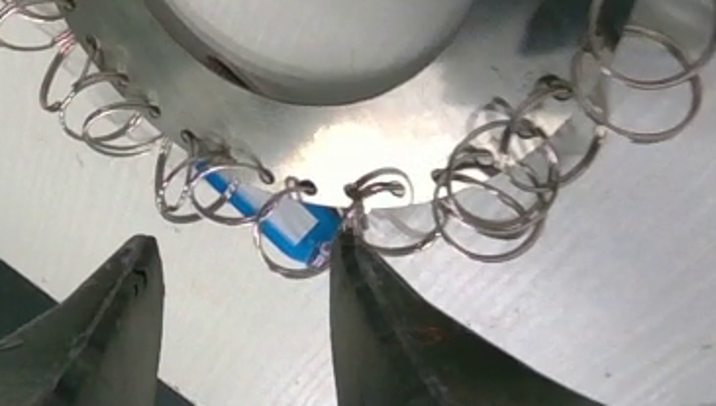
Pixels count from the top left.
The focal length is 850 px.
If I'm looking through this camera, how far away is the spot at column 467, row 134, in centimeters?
18.4 centimeters
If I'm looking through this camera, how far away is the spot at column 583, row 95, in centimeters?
16.9 centimeters
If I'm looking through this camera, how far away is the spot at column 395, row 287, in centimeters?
11.6 centimeters
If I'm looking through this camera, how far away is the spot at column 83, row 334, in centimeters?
9.4 centimeters
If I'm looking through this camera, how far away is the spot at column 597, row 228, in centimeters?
18.7 centimeters
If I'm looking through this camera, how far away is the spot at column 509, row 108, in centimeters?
17.6 centimeters
